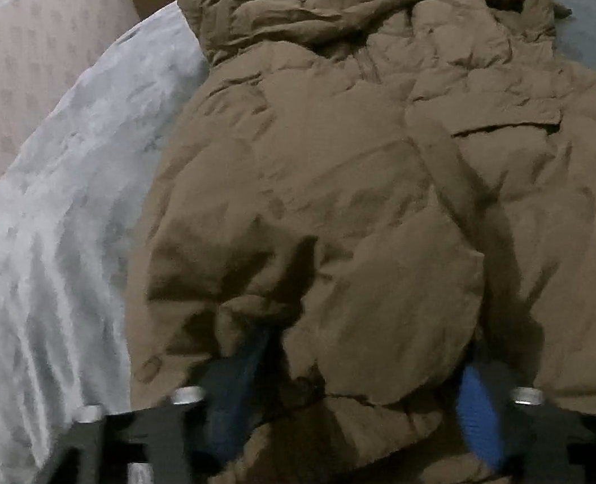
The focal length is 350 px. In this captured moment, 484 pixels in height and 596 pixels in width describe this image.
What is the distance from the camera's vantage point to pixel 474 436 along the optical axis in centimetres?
7.2

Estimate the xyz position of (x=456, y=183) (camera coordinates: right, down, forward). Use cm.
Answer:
(6.3, -2.4, 12.9)

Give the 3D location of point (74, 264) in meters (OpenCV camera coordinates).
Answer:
(-0.202, 0.019, 0.263)

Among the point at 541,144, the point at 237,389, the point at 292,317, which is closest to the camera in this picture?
the point at 237,389

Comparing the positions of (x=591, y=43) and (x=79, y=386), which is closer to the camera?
(x=79, y=386)

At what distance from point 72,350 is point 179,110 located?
274 millimetres

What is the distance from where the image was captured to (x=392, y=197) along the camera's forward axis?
0.11 metres

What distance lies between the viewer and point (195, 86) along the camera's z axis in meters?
0.39

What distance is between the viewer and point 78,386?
0.20 m

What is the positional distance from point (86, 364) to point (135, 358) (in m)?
0.13

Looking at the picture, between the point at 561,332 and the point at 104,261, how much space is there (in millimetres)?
308

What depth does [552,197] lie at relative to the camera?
0.16 metres

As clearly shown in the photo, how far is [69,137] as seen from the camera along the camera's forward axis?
425 mm

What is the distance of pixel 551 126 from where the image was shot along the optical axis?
0.20 m

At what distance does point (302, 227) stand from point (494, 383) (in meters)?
0.07

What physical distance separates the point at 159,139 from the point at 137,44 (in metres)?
0.47

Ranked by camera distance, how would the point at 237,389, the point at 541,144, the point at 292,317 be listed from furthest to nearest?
the point at 541,144 → the point at 292,317 → the point at 237,389

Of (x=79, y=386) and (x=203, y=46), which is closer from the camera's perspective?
(x=79, y=386)

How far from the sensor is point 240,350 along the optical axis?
101mm

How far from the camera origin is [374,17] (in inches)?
14.05

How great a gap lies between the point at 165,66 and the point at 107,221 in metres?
0.32

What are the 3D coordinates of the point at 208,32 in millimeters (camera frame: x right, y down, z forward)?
(-109, -231, 327)

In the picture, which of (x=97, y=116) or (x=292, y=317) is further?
(x=97, y=116)
